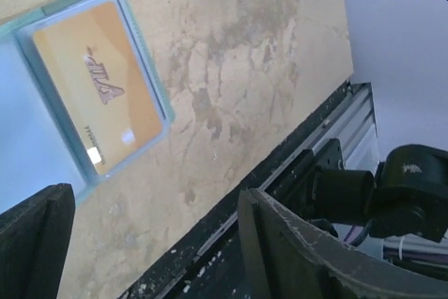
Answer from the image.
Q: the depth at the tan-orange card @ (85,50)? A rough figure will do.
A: Somewhere near 22 cm.
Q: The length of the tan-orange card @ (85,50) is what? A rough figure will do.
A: Roughly 9 cm at its longest.
